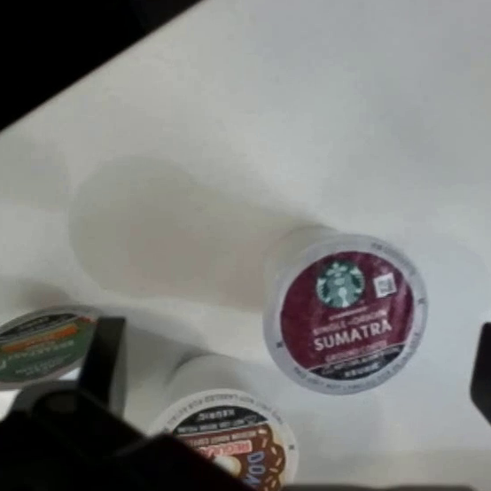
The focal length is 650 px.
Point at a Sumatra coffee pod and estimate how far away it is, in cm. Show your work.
Position in the image: (347, 301)
Edge pixels: (342, 394), (348, 234)
Span in the image = √((348 − 342)² + (394 − 234)²) = 160 px
Real span ≈ 5.2 cm
Distance from the camera = focal length × real span ÷ span in the image = 650 × 5.2 ÷ 160 = 21.1 cm
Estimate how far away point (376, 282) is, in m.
0.201
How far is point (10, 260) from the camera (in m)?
0.240
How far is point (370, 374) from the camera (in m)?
0.208
